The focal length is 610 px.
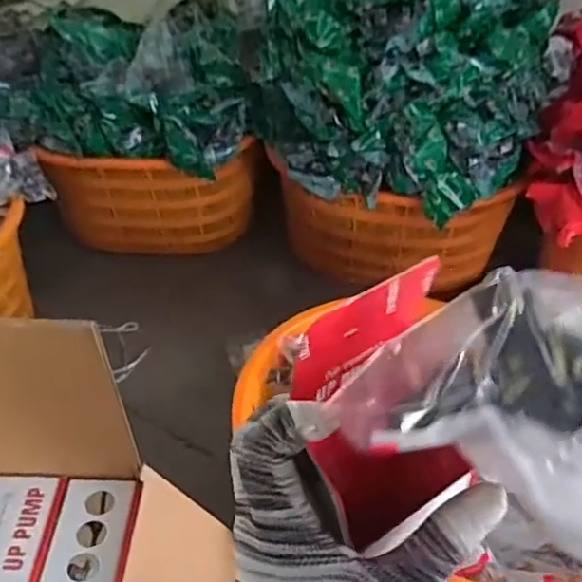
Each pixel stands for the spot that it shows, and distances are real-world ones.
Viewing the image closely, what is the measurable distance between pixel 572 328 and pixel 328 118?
1041 millimetres

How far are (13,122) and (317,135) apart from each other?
2.066 ft

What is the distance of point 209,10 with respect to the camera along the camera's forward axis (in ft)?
5.182

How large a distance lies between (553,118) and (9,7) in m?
1.053

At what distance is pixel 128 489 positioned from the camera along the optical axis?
2.091 ft

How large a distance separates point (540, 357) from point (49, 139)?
1307 mm

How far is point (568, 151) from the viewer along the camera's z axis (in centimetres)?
112.9

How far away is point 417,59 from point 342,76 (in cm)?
12.7

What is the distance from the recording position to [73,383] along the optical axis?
0.563 metres

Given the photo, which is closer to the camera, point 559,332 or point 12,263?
point 559,332

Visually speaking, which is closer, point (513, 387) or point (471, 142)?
point (513, 387)

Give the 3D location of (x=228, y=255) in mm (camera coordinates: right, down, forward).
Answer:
(-168, -79, 1685)

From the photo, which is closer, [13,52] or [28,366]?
[28,366]

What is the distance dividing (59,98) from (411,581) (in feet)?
4.296

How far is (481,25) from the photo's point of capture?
3.766 feet

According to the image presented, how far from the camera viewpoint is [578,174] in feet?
3.636

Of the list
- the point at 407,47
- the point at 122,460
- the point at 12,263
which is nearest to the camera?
the point at 122,460

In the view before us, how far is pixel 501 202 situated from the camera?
129.8 centimetres

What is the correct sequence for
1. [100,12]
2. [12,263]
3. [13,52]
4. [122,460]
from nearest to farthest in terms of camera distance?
[122,460]
[12,263]
[100,12]
[13,52]

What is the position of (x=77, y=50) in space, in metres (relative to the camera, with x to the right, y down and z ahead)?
(-0.432, -0.465, 1.350)

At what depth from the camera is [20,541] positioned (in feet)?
1.928

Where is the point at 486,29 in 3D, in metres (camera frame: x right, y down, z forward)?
(0.329, -0.424, 1.150)

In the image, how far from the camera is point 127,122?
1.311 meters
